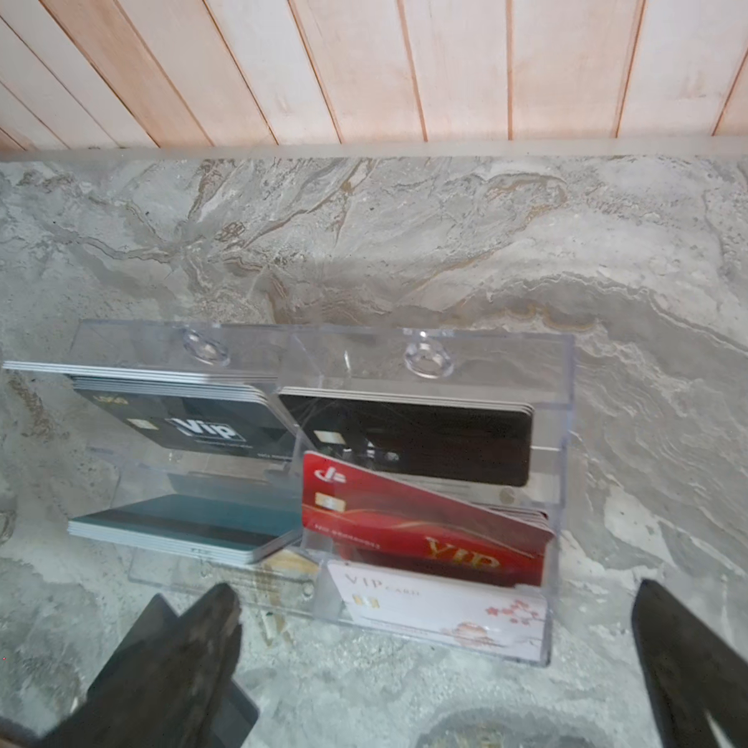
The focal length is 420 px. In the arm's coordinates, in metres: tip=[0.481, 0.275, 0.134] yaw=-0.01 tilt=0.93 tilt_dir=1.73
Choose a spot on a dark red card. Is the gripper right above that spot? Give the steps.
Dark red card: pixel (420, 524)
Where the gripper would land: (468, 597)
Gap right in the picture ≈ -0.014 m
Gap up in the picture ≈ 0.022 m
Picture right, in the arm's axes = (cos(yaw), sin(yaw)) = (cos(-0.01), sin(-0.01)) = (1.000, -0.010)
Picture up, in the arm's axes = (-sin(yaw), cos(yaw)) = (0.010, 1.000)
Move = gap right · picture right + gap up · picture up = -0.014 · (1.000, -0.010) + 0.022 · (0.010, 1.000) = (-0.014, 0.022) m
Target = tip + move = (0.481, 0.275) + (-0.014, 0.022) = (0.467, 0.297) m
Distance to move = √((-0.014)² + 0.022²) = 0.026 m
Lined up (within 0.02 m)? 0.026 ≥ 0.02, so no
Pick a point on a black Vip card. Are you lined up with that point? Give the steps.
Black Vip card: pixel (207, 431)
Where the gripper would land: (468, 597)
Gap right in the picture ≈ -0.104 m
Gap up in the picture ≈ 0.058 m
Picture right, in the arm's axes = (cos(yaw), sin(yaw)) = (cos(-0.01), sin(-0.01)) = (1.000, -0.010)
Picture up, in the arm's axes = (-sin(yaw), cos(yaw)) = (0.010, 1.000)
Move = gap right · picture right + gap up · picture up = -0.104 · (1.000, -0.010) + 0.058 · (0.010, 1.000) = (-0.103, 0.059) m
Target = tip + move = (0.481, 0.275) + (-0.103, 0.059) = (0.378, 0.334) m
Distance to move = √((-0.103)² + 0.059²) = 0.119 m
Lined up (within 0.02 m)? 0.119 ≥ 0.02, so no
